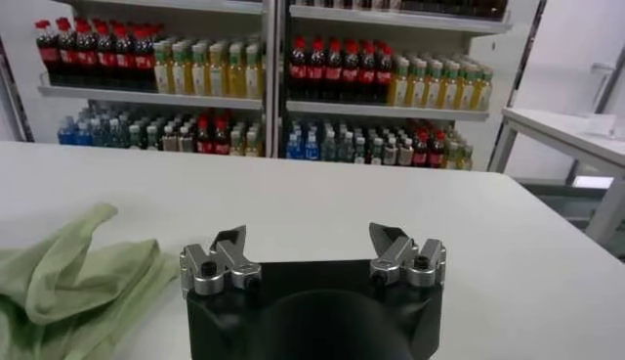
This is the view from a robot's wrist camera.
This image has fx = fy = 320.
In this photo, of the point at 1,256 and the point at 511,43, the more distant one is the point at 511,43.
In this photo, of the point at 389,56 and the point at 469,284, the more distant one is the point at 389,56.
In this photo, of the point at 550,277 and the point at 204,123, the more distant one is the point at 204,123.
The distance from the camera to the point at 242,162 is 56.6 cm.
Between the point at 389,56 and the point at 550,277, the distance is 113.6 cm.
